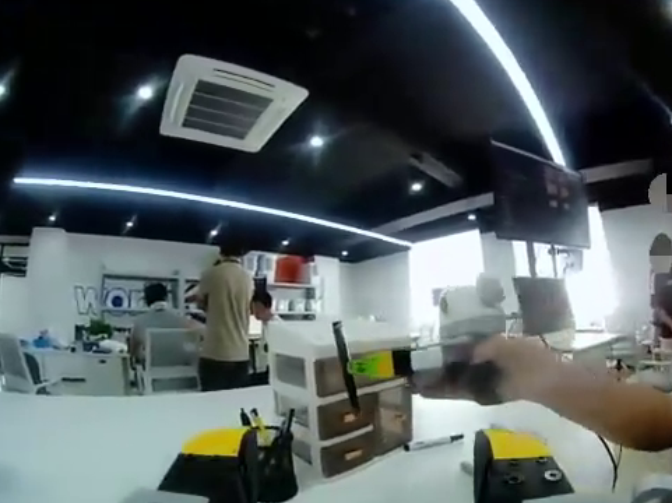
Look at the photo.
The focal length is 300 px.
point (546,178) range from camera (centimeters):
89.9
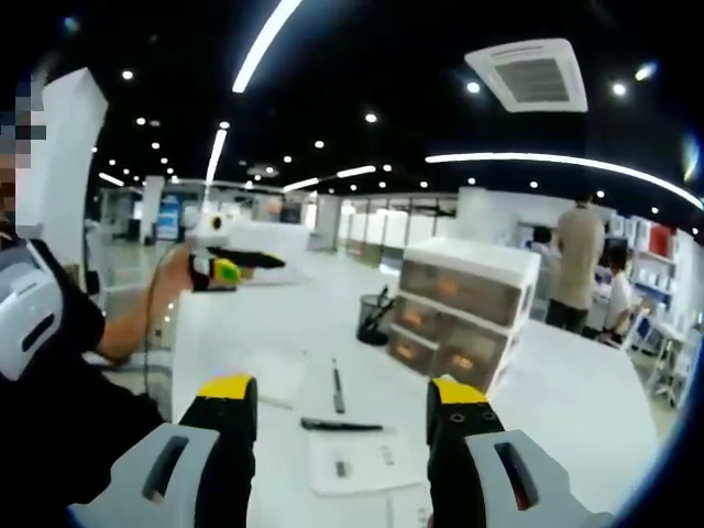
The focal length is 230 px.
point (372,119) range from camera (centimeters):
285.4
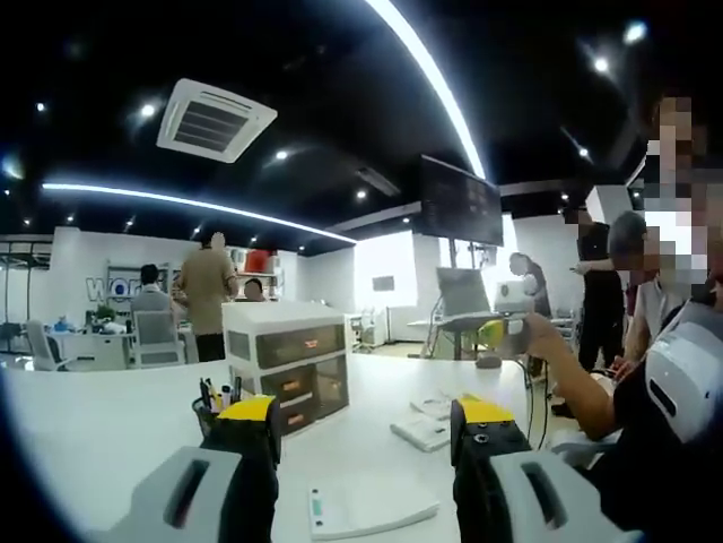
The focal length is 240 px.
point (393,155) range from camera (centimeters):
291.2
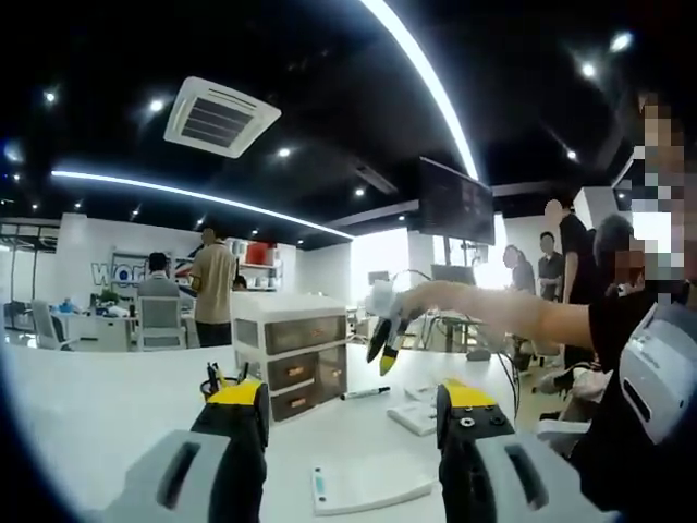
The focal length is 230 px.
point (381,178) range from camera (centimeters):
358.2
